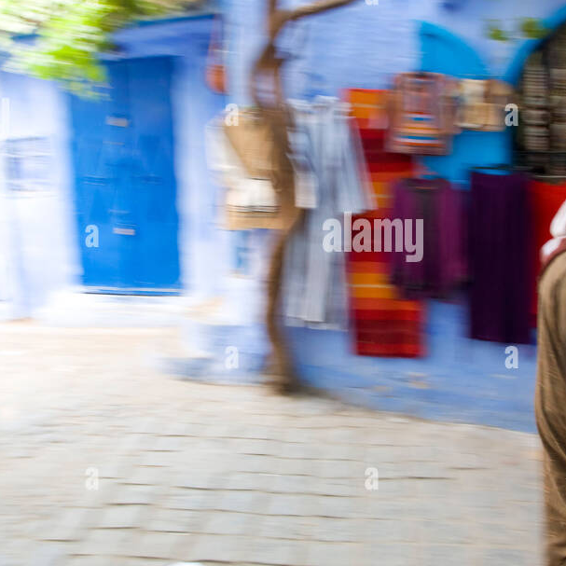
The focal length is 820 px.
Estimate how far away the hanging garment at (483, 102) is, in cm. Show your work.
Endpoints: (455, 94), (512, 94)
Real size ~ 30.7 cm
Size in pixels = 512 - 455 = 57 px
Distance from the camera = focal length * real size / size in pixels = 820 * 30.7 / 57 = 441.6 cm
